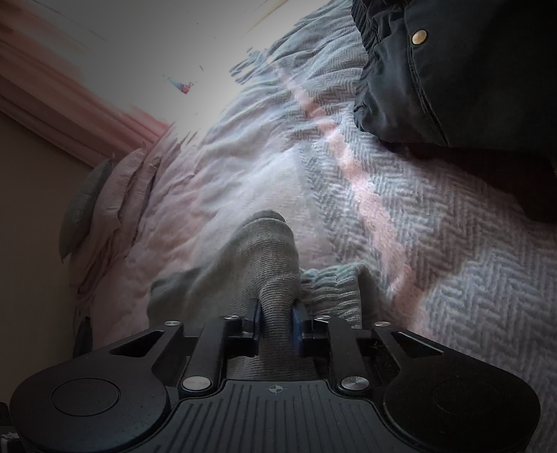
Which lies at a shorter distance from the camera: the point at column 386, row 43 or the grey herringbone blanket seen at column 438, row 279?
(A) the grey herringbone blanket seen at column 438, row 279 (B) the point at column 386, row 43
A
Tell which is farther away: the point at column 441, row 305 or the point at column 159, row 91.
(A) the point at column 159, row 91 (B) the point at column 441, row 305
A
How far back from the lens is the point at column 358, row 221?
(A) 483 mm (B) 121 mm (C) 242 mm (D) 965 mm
C
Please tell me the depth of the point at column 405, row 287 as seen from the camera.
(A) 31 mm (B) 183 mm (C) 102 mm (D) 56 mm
B
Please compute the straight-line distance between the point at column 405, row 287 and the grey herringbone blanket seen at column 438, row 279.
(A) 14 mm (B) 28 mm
B
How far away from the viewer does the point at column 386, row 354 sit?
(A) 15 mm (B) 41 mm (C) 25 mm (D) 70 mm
D
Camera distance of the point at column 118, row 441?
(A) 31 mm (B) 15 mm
A
